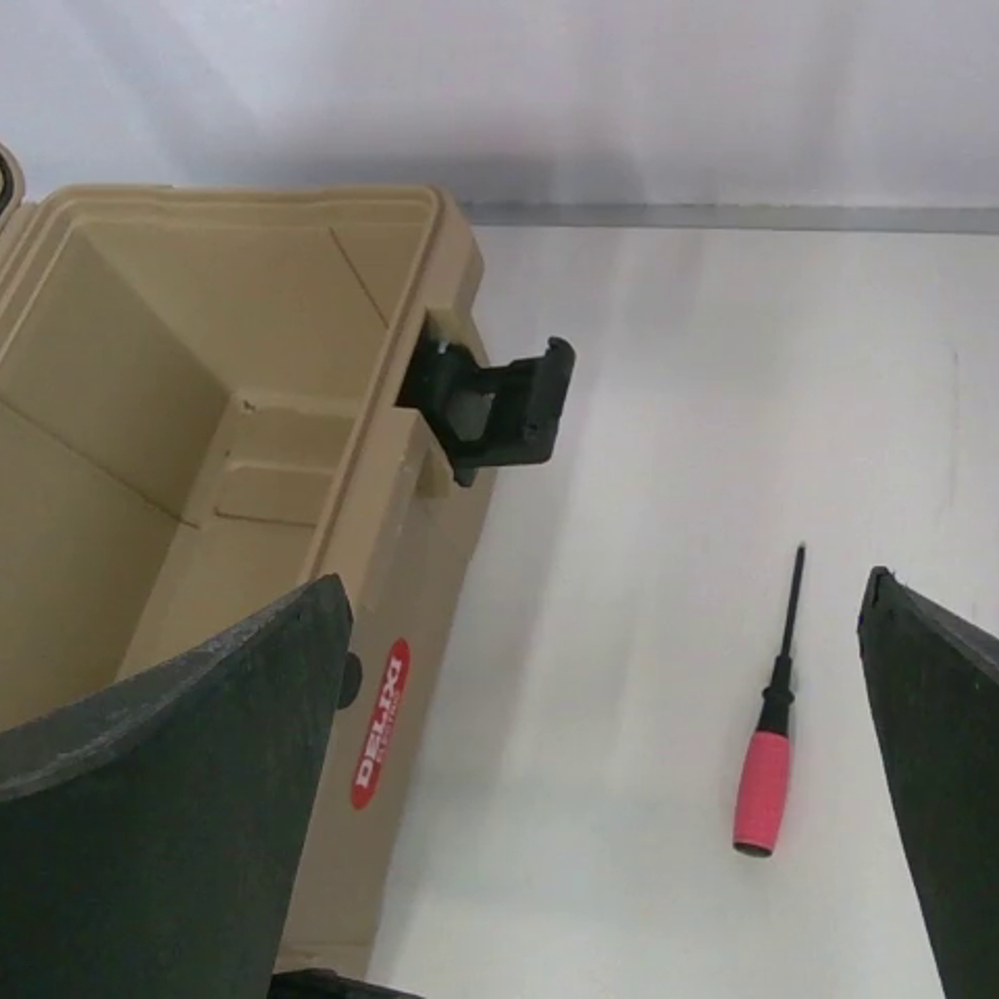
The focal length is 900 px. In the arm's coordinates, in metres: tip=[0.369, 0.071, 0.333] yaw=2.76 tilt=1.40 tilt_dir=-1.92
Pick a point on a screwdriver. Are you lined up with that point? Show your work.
Screwdriver: at (762, 796)
Spot straight below the gripper: (728, 853)
Gap right in the picture ≈ 0.018 m
Gap up in the picture ≈ 0.021 m
Picture right, in the arm's axes = (cos(yaw), sin(yaw)) = (cos(2.76), sin(2.76)) = (-0.928, 0.372)
Picture up, in the arm's axes = (-sin(yaw), cos(yaw)) = (-0.372, -0.928)
Move = gap right · picture right + gap up · picture up = 0.018 · (-0.928, 0.372) + 0.021 · (-0.372, -0.928) = (-0.025, -0.013) m
Goal = tip + move = (0.369, 0.071) + (-0.025, -0.013) = (0.344, 0.058) m
Length of the move = √((-0.025)² + (-0.013)²) = 0.028 m
Lined up (within 0.02 m)? 0.028 ≥ 0.02, so no
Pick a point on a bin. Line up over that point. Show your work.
Bin: at (82, 431)
Spot straight below the gripper: (728, 853)
Gap right in the picture ≈ -0.322 m
Gap up in the picture ≈ 0.203 m
Picture right, in the arm's axes = (cos(yaw), sin(yaw)) = (cos(2.76), sin(2.76)) = (-0.928, 0.372)
Picture up, in the arm's axes = (-sin(yaw), cos(yaw)) = (-0.372, -0.928)
Move = gap right · picture right + gap up · picture up = -0.322 · (-0.928, 0.372) + 0.203 · (-0.372, -0.928) = (0.223, -0.308) m
Goal = tip + move = (0.369, 0.071) + (0.223, -0.308) = (0.592, -0.237) m
Length of the move = √(0.223² + (-0.308)²) = 0.380 m
Lined up before the move (within 0.02 m)? 0.380 ≥ 0.02, so no
